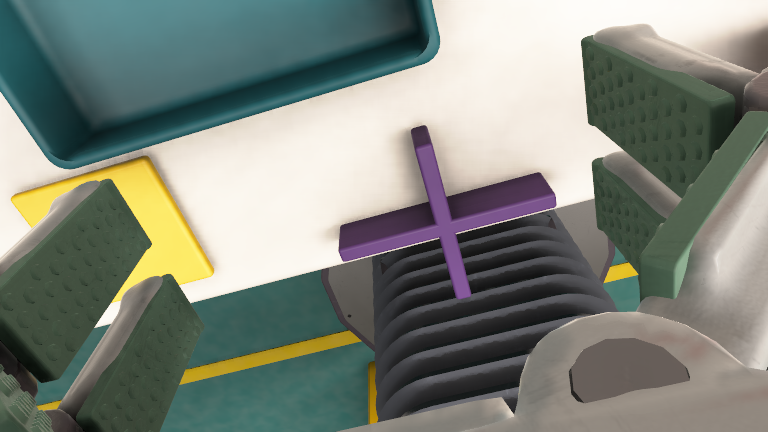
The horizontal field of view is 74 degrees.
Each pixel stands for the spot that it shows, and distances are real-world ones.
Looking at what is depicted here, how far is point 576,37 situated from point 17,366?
10.89 inches

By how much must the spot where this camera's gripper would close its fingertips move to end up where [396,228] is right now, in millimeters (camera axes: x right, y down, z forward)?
(12, 11, 175)

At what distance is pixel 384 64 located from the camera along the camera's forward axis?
0.233 meters

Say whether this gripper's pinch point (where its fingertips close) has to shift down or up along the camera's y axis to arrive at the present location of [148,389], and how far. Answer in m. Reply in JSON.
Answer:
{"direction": "down", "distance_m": 0.043}

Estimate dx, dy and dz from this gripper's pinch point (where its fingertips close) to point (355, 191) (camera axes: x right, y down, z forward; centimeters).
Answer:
(-1.3, -1.2, 18.7)

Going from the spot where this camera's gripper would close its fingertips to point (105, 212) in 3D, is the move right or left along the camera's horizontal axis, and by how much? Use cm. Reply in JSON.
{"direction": "left", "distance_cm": 6.0}

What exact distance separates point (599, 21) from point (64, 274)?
270 millimetres

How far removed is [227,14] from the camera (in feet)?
0.837

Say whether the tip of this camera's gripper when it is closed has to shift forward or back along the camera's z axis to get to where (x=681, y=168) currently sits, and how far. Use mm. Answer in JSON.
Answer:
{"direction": "back", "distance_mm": 46}

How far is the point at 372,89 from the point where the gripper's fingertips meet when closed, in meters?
0.168

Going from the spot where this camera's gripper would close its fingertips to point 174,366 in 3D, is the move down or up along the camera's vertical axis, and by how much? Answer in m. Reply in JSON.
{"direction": "down", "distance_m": 0.042}

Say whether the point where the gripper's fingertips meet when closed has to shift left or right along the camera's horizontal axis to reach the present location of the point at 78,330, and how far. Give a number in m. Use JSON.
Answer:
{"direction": "left", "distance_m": 0.056}

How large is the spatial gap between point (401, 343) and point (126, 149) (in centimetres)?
41.3

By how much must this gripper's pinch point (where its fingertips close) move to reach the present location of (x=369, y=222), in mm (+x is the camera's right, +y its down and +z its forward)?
(-4, 8, 189)

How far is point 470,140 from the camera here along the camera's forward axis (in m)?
0.301

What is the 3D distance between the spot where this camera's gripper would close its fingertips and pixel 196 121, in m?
0.149

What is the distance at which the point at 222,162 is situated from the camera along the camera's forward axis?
0.303m

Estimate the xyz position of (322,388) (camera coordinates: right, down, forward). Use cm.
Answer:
(-18.9, 53.0, 156.3)

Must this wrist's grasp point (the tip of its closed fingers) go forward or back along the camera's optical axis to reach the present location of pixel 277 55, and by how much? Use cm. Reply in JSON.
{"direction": "forward", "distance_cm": 13.7}

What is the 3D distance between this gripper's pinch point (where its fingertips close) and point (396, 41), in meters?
0.157
